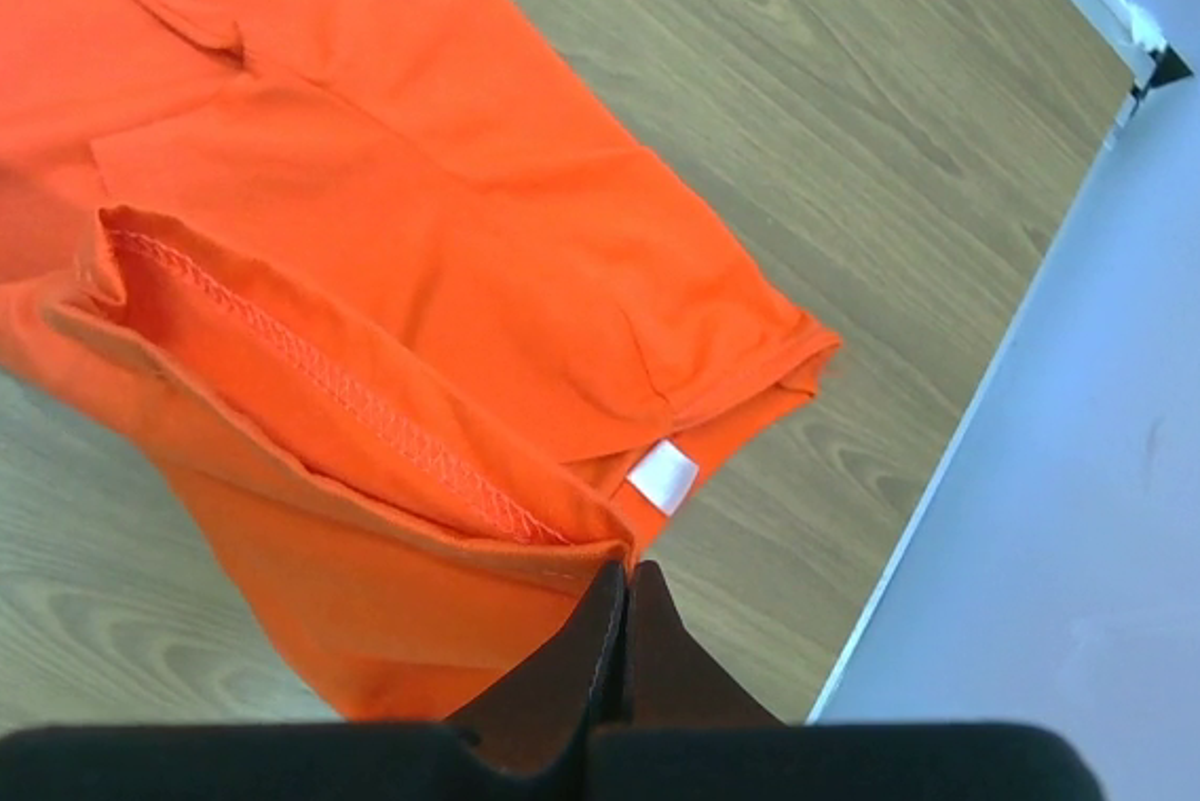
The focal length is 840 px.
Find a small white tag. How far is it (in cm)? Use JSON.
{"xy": [662, 472], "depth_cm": 37.3}
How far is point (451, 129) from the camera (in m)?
0.333
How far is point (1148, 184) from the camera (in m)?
0.487
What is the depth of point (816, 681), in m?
0.423
